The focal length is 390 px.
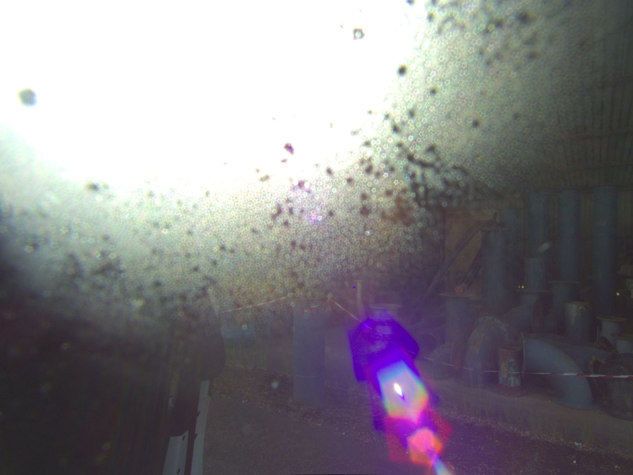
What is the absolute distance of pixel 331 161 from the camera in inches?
568

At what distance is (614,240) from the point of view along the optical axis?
225 inches

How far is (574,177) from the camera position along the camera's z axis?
13860 millimetres

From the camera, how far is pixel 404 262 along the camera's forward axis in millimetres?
15142

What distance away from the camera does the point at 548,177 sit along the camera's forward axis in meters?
14.0

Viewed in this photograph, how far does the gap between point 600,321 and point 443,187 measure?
1117 cm

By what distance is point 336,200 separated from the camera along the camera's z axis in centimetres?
2046

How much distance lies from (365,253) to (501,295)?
1469 cm

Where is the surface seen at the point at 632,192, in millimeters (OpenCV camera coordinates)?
(11794, -1609, 13984)

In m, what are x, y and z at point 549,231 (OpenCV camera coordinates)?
(3.95, -0.10, 6.39)

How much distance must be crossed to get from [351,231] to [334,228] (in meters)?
1.14

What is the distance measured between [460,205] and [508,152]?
262 inches

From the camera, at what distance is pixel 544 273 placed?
5.99 m

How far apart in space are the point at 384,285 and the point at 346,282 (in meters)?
1.64

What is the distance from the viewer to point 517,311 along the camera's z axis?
619cm

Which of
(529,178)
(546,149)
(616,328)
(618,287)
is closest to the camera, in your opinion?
(616,328)

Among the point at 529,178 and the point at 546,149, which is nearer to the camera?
the point at 546,149

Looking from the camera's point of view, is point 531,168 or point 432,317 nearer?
point 432,317

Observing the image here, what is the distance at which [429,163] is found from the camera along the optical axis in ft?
45.2

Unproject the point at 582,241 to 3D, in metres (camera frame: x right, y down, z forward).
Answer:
(4.37, 0.06, 6.16)

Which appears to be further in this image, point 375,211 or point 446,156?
point 375,211

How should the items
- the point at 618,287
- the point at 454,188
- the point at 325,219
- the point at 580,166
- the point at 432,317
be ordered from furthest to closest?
the point at 325,219, the point at 454,188, the point at 580,166, the point at 432,317, the point at 618,287

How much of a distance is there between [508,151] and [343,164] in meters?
5.70
